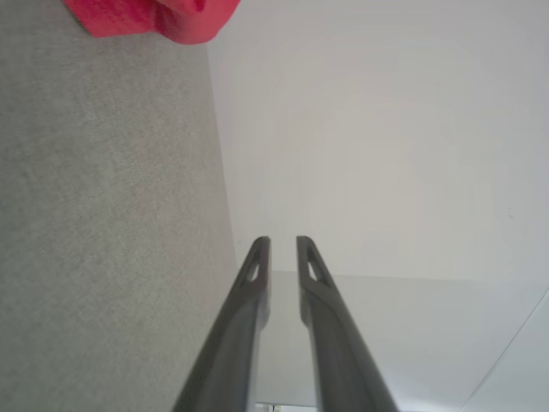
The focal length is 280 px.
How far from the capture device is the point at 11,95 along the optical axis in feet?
0.39

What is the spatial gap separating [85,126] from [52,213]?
5.1 centimetres

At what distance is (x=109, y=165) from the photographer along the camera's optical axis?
0.18 meters

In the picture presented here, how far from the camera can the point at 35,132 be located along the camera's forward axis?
5.10 inches

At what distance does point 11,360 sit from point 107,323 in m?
0.06

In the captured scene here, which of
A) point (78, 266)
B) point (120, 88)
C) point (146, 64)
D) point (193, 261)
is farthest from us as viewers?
point (193, 261)

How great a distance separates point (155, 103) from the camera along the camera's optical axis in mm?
233

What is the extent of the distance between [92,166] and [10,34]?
0.07m

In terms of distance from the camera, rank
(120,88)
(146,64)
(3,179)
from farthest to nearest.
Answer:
(146,64) > (120,88) > (3,179)

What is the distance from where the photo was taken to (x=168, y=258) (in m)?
0.25

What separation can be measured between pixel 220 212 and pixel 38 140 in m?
0.29

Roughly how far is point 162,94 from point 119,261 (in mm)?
143

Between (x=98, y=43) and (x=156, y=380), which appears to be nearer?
(x=98, y=43)

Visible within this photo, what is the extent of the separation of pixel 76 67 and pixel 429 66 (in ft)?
1.58

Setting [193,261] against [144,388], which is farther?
[193,261]

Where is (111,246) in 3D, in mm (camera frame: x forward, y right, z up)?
(178, -101, -25)

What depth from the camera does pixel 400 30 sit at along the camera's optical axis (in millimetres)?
426

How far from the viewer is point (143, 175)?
0.21 m

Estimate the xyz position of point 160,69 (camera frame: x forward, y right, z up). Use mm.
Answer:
(240, -94, 113)

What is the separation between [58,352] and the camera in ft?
0.46

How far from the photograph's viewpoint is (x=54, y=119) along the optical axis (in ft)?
0.46

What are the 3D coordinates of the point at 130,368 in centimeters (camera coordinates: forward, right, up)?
(19.3, -10.1, -11.4)

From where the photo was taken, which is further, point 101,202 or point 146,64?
point 146,64
